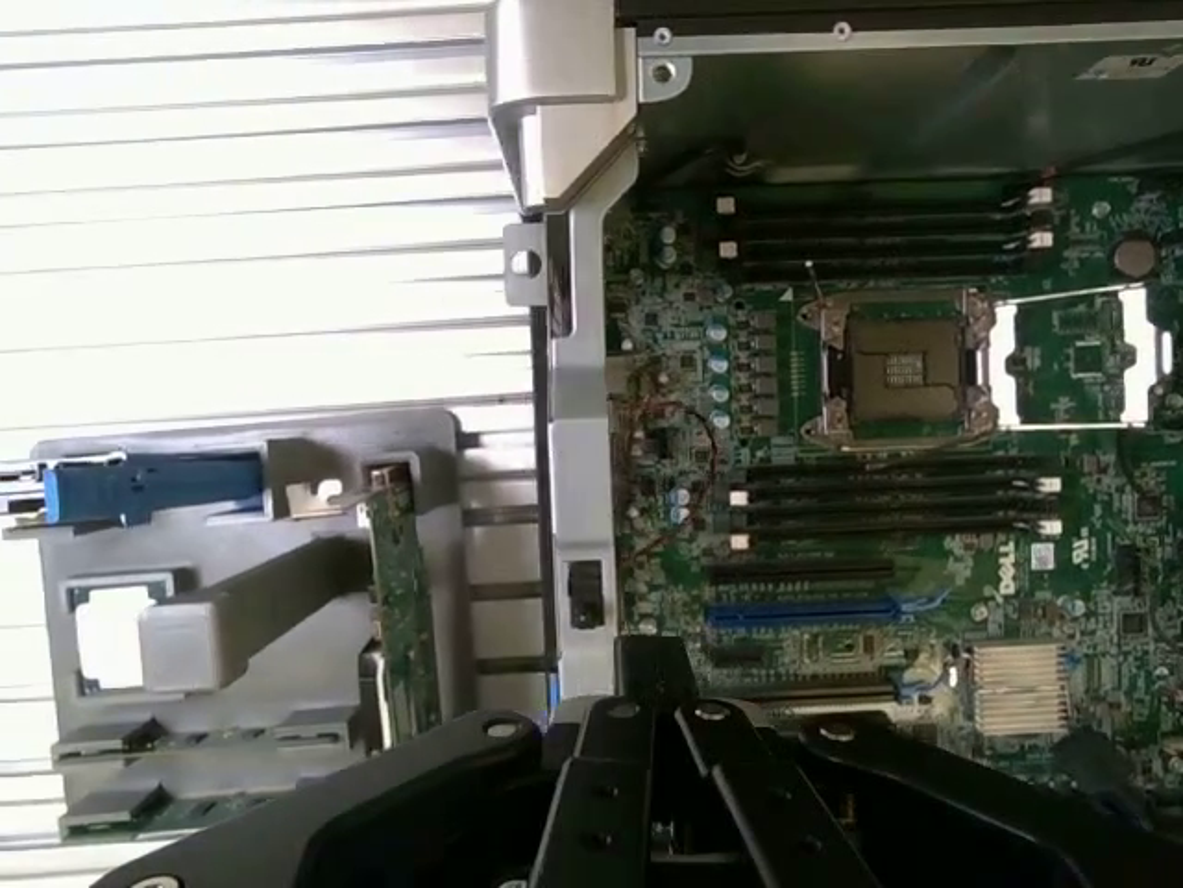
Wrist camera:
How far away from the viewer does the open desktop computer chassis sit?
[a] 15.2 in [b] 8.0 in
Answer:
[b]
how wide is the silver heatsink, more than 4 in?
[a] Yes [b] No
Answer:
[b]
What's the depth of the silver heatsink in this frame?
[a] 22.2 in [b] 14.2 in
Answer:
[b]
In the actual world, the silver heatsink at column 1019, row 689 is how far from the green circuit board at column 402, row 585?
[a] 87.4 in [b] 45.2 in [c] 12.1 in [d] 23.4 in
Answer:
[c]
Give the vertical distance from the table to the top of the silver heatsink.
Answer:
0.6 in
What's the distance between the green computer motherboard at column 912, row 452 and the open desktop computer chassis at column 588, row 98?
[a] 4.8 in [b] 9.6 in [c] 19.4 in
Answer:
[b]
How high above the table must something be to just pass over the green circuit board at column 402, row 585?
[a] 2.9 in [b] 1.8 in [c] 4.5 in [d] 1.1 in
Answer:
[a]
